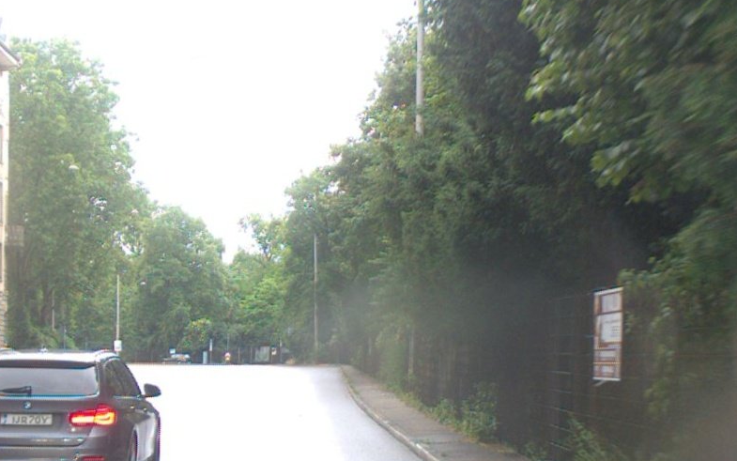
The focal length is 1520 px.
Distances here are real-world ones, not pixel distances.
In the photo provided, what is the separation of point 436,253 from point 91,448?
28.0 feet

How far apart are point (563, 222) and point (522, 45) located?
1982mm

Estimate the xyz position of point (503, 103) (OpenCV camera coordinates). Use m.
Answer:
(1.47, -1.31, 16.69)

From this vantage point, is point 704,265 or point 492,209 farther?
point 492,209

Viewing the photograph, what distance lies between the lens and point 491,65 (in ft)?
53.3

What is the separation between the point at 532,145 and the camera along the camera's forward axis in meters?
18.8

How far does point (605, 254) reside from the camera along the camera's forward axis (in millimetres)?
17791

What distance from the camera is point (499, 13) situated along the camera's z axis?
16904 mm

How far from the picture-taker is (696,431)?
11.7 meters

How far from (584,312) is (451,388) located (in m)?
14.3

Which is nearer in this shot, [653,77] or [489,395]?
[653,77]

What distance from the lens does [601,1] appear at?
10.7 metres

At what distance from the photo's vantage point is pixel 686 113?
762cm

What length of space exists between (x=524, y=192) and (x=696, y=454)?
24.5ft

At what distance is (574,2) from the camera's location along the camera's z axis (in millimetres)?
10627

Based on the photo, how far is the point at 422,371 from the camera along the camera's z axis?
3815 cm

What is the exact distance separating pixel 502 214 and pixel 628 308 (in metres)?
4.98

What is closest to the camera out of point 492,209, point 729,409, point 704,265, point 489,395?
point 704,265

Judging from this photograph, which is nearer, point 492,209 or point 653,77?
point 653,77

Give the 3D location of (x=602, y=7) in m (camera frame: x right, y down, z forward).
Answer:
(1.62, -1.47, 10.71)

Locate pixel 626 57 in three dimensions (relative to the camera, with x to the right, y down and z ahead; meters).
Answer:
(1.52, -0.96, 9.05)

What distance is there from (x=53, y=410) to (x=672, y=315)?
5.41 meters

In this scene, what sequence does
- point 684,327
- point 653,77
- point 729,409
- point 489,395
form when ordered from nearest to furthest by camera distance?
1. point 653,77
2. point 729,409
3. point 684,327
4. point 489,395
